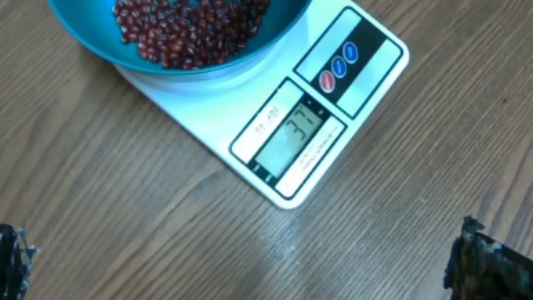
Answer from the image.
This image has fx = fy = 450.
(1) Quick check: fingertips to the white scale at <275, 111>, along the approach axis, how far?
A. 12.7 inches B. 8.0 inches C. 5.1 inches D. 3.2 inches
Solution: B
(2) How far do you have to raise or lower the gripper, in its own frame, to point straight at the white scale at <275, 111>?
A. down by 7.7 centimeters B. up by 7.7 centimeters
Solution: A
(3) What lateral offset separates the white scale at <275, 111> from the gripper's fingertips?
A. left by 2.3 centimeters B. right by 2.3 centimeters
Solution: B
